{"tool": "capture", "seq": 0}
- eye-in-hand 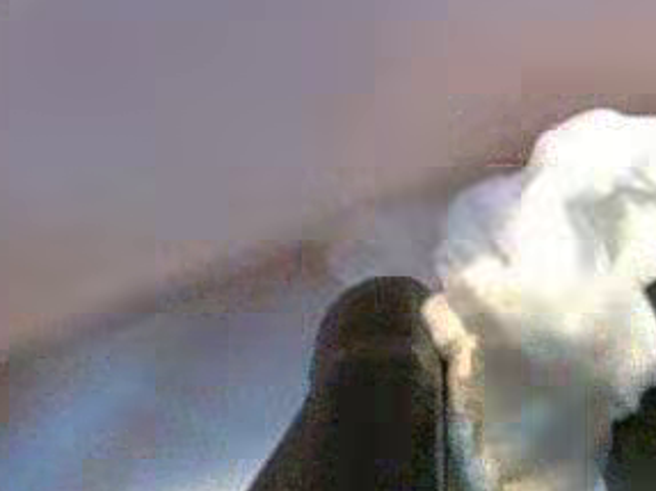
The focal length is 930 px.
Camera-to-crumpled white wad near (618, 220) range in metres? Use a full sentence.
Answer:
The camera sees the crumpled white wad near (618, 220) at a depth of 0.081 m.
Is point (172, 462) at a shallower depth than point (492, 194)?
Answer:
No
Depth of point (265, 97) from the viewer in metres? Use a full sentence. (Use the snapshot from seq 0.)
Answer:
Relative to the camera, point (265, 97) sits at a depth of 0.089 m.
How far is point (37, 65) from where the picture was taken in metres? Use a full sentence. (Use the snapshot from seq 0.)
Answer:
The z-distance from the camera to point (37, 65) is 0.082 m.
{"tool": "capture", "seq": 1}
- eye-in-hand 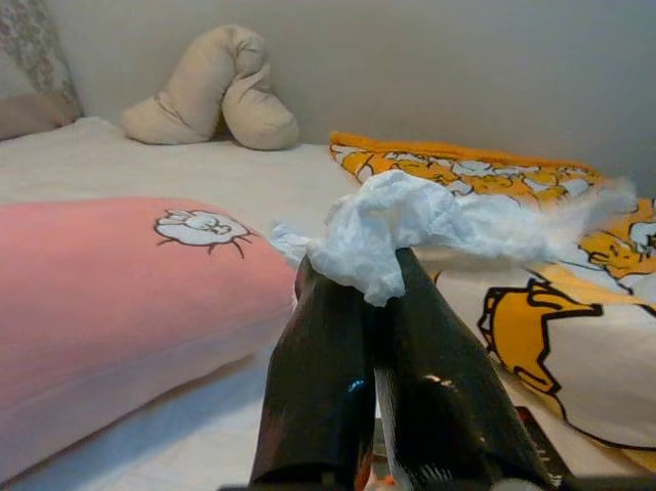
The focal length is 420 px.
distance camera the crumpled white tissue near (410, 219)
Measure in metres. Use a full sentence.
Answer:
The z-distance from the camera to the crumpled white tissue near (410, 219) is 0.080 m.
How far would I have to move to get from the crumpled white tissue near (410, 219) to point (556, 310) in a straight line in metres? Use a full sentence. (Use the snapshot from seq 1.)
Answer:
The direct distance between the crumpled white tissue near (410, 219) and point (556, 310) works out to 0.304 m.
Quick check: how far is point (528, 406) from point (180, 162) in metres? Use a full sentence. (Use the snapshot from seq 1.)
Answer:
Point (180, 162) lies at a distance from point (528, 406) of about 0.807 m.
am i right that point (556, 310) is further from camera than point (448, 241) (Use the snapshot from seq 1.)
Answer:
Yes
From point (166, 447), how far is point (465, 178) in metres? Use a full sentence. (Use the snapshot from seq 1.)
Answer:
The direct distance between point (166, 447) and point (465, 178) works out to 0.825 m.
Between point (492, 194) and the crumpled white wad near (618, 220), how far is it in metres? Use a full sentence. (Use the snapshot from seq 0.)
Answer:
A string stretched from the crumpled white wad near (618, 220) to point (492, 194) would measure 0.012 m.
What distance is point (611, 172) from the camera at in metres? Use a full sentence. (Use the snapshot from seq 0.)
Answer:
Along the camera's viewing axis, point (611, 172) is 0.082 m out.
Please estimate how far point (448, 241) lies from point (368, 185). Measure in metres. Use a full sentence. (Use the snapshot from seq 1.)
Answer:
The vector from point (448, 241) to point (368, 185) has a length of 0.020 m.
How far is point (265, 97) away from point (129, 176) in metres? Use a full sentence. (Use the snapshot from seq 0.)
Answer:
Between point (265, 97) and point (129, 176), the distance is 0.016 m.
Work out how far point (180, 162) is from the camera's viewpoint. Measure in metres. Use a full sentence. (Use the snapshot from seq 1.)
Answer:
Point (180, 162) is at a depth of 0.911 m.
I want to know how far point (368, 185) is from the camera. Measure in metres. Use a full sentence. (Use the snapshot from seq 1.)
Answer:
Point (368, 185) lies at roughly 0.084 m from the camera.
